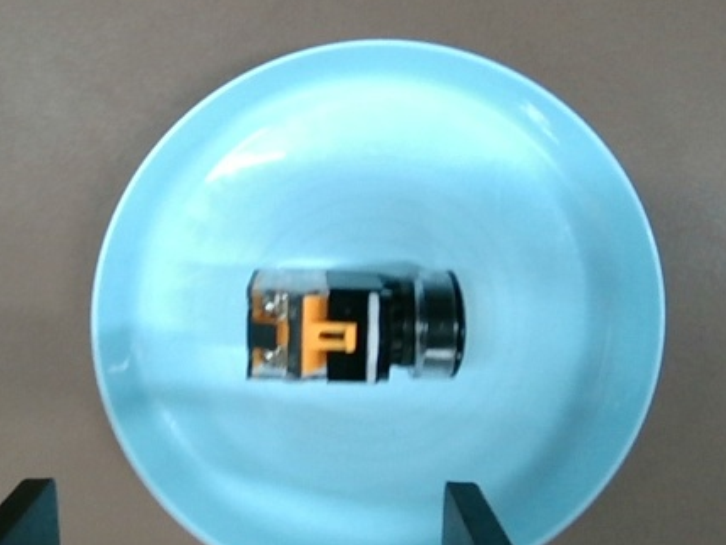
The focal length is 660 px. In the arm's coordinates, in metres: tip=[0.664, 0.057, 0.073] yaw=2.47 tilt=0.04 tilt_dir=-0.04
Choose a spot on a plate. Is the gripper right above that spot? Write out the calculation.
Plate: at (557, 195)
Spot straight below the gripper: (270, 420)
Gap right in the image ≈ 0.096 m
Gap up in the image ≈ 0.079 m
Image right, in the arm's axes = (cos(yaw), sin(yaw)) = (cos(2.47), sin(2.47)) = (-0.783, 0.622)
Image up, in the arm's axes = (-sin(yaw), cos(yaw)) = (-0.622, -0.783)
Move = gap right · image right + gap up · image up = 0.096 · (-0.783, 0.622) + 0.079 · (-0.622, -0.783) = (-0.124, -0.002) m
Goal = tip + move = (0.664, 0.057) + (-0.124, -0.002) = (0.540, 0.055) m
Distance to move = √((-0.124)² + (-0.002)²) = 0.124 m
Lined up (within 0.02 m)? 0.124 ≥ 0.02, so no
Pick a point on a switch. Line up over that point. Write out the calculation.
Switch: at (354, 329)
Spot straight below the gripper: (270, 420)
Gap right in the image ≈ 0.028 m
Gap up in the image ≈ 0.040 m
Image right, in the arm's axes = (cos(yaw), sin(yaw)) = (cos(2.47), sin(2.47)) = (-0.783, 0.622)
Image up, in the arm's axes = (-sin(yaw), cos(yaw)) = (-0.622, -0.783)
Move = gap right · image right + gap up · image up = 0.028 · (-0.783, 0.622) + 0.040 · (-0.622, -0.783) = (-0.047, -0.014) m
Goal = tip + move = (0.664, 0.057) + (-0.047, -0.014) = (0.617, 0.043) m
Distance to move = √((-0.047)² + (-0.014)²) = 0.049 m
Lined up already (within 0.02 m)? 0.049 ≥ 0.02, so no
